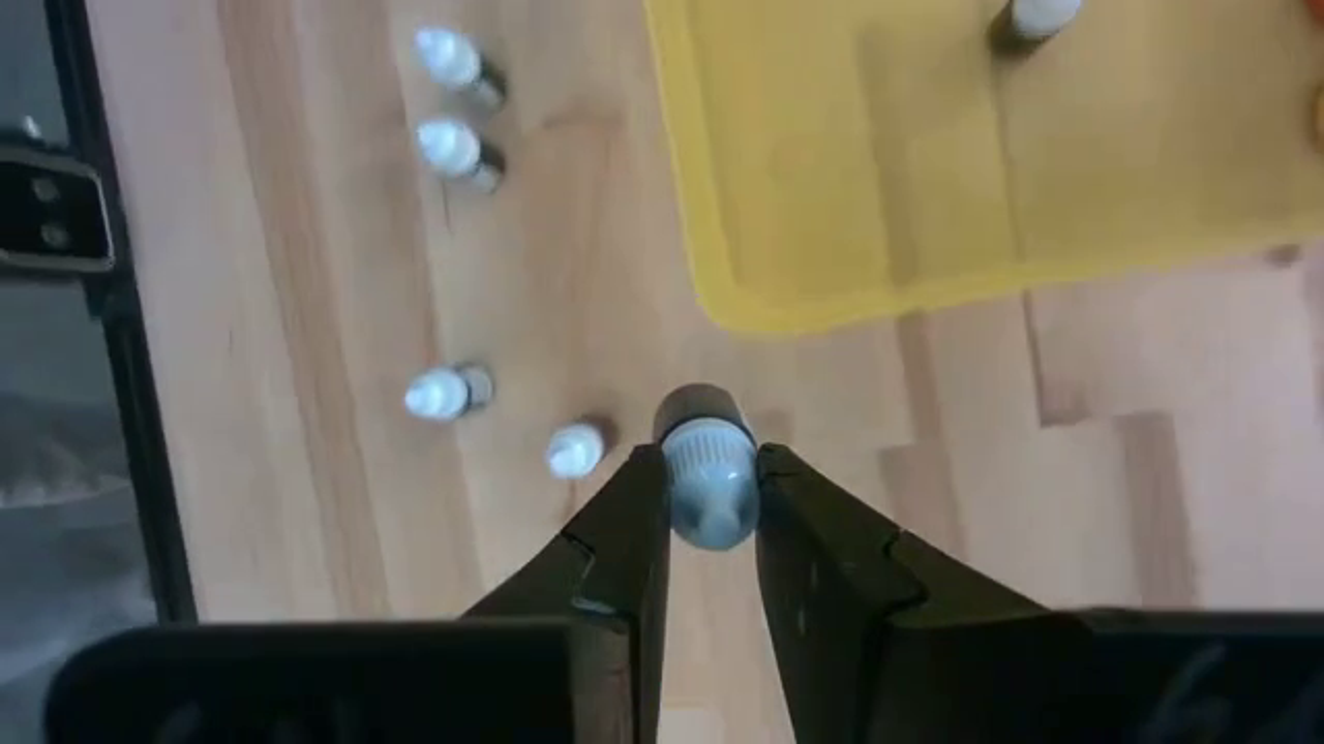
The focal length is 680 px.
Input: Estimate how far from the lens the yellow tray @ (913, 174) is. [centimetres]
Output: 24.3 cm.
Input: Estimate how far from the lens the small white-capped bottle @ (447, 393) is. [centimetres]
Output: 23.7 cm.
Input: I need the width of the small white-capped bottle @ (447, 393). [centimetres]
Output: 1.9 cm.
